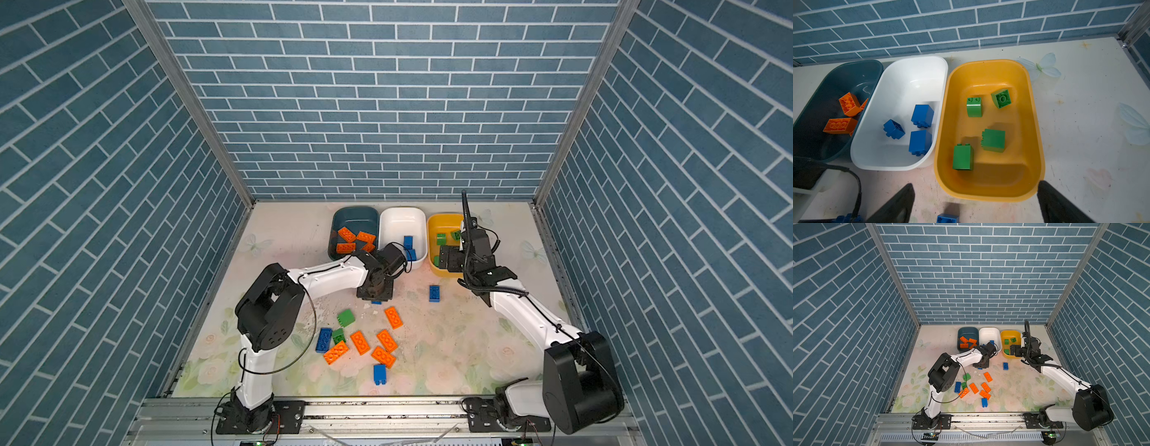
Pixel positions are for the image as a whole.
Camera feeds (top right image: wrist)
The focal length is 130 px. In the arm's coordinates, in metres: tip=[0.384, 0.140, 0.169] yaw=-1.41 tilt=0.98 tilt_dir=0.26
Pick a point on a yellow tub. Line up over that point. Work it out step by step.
Yellow tub: at (1035, 135)
Where the gripper would land: (986, 189)
Gap right in the picture ~ 0.085 m
Gap up in the picture ~ 0.069 m
Picture right, in the arm's axes = (cos(yaw), sin(yaw)) = (cos(-1.41), sin(-1.41)) = (0.160, -0.987)
Picture up, in the arm's axes = (-sin(yaw), cos(yaw)) = (0.987, 0.160)
Move = gap right * picture right + gap up * picture up = 0.085 * (0.160, -0.987) + 0.069 * (0.987, 0.160) = (0.082, -0.073) m
Target = tip + move = (0.384, 0.140) + (0.082, -0.073) = (0.466, 0.067) m
Length of the move = sqrt(0.082**2 + (-0.073)**2) = 0.110 m
Lined up before moving (within 0.02 m)? 0.110 >= 0.02, so no
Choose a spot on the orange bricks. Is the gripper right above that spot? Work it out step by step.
Orange bricks: at (849, 104)
Where the gripper would land: (986, 189)
Gap right in the picture ~ -0.351 m
Gap up in the picture ~ 0.190 m
Picture right, in the arm's axes = (cos(yaw), sin(yaw)) = (cos(-1.41), sin(-1.41)) = (0.160, -0.987)
Picture up, in the arm's axes = (-sin(yaw), cos(yaw)) = (0.987, 0.160)
Move = gap right * picture right + gap up * picture up = -0.351 * (0.160, -0.987) + 0.190 * (0.987, 0.160) = (0.131, 0.377) m
Target = tip + move = (0.384, 0.140) + (0.131, 0.377) = (0.515, 0.517) m
Length of the move = sqrt(0.131**2 + 0.377**2) = 0.399 m
Lined up (within 0.02 m)? 0.399 >= 0.02, so no
